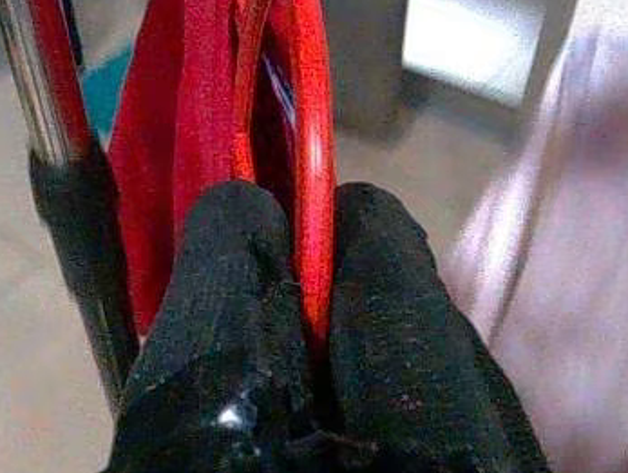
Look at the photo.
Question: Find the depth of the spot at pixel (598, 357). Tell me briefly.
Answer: The spot at pixel (598, 357) sits 230 mm from the camera.

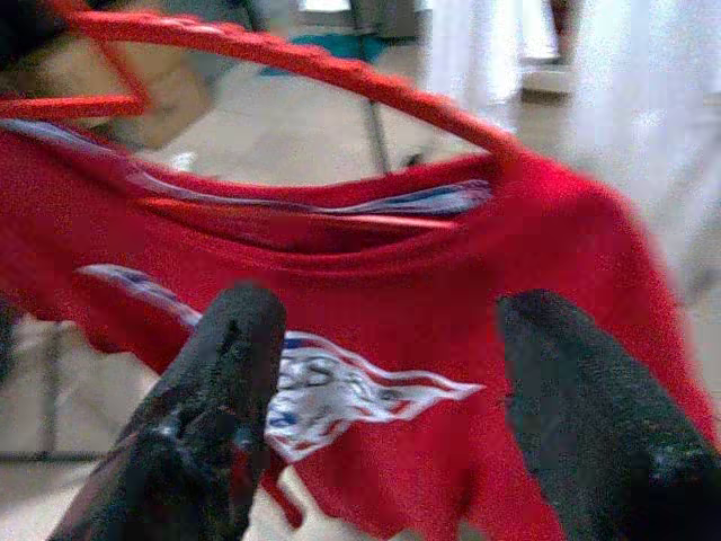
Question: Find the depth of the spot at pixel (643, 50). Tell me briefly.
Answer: The spot at pixel (643, 50) sits 686 mm from the camera.

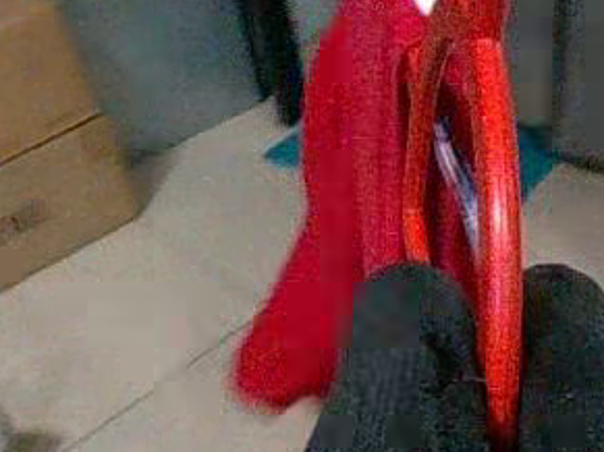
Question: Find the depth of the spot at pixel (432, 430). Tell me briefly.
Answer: The spot at pixel (432, 430) sits 63 mm from the camera.

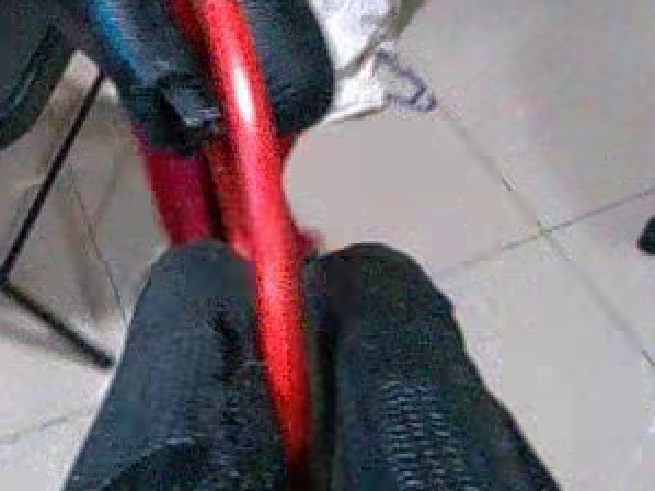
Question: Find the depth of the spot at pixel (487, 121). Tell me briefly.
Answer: The spot at pixel (487, 121) sits 1254 mm from the camera.

